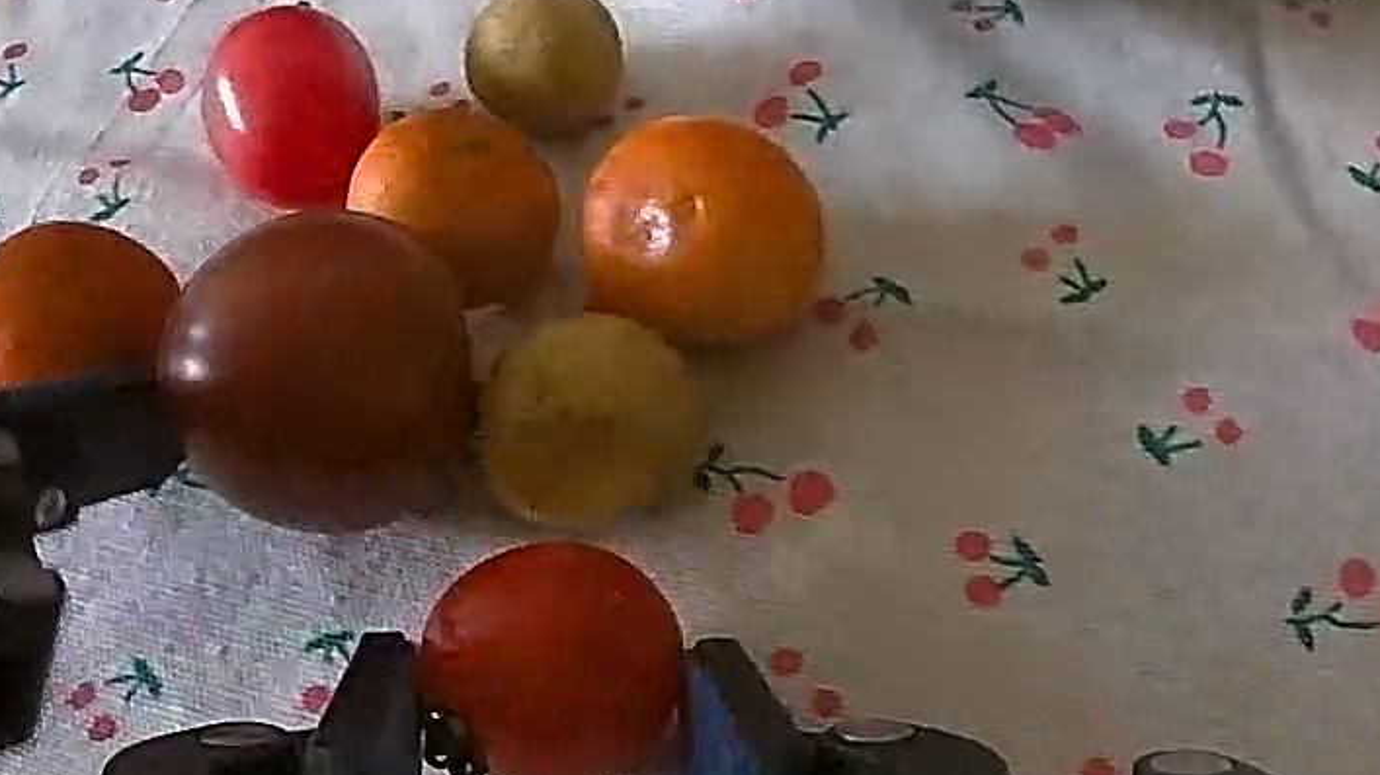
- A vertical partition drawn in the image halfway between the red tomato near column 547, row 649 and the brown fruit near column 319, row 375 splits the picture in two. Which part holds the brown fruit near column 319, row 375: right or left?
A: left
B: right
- A: left
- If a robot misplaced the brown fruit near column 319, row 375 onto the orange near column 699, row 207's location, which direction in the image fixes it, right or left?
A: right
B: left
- B: left
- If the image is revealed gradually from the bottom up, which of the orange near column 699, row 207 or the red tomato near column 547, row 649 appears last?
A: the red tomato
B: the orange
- B: the orange
